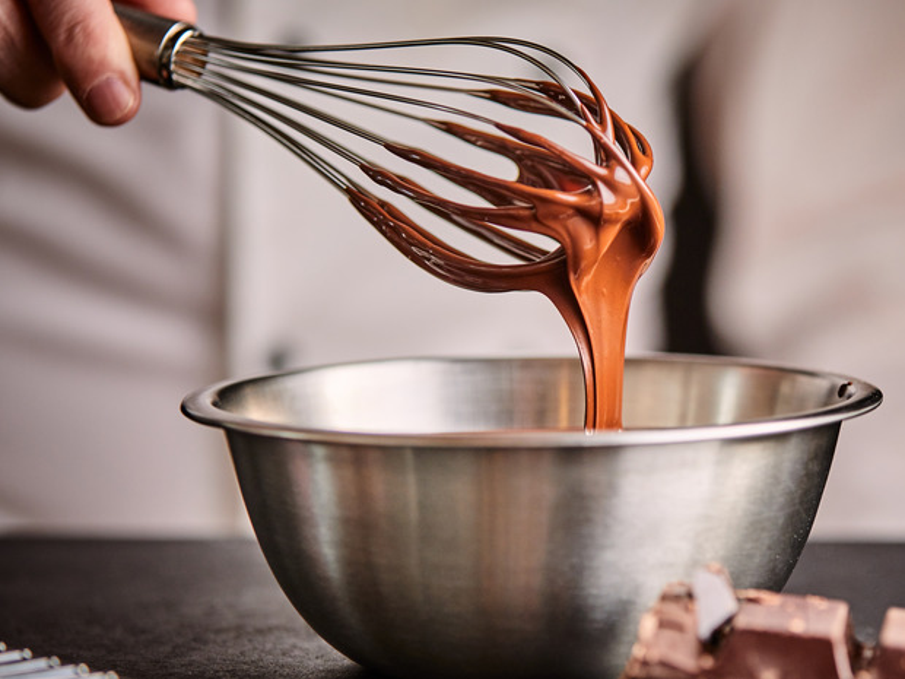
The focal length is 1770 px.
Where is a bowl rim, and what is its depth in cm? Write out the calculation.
Pixel: (631, 435)
Endpoints: (187, 412), (876, 406)
Size in the image = sqrt((876 - 187)^2 + (412 - 406)^2) = 689 px
True size ≈ 18.0 cm
Depth = focal length * true size / size in the image = 1770 * 18.0 / 689 = 46.2 cm
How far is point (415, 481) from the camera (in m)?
0.46
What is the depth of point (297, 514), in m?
0.48
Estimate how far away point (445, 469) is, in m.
0.46
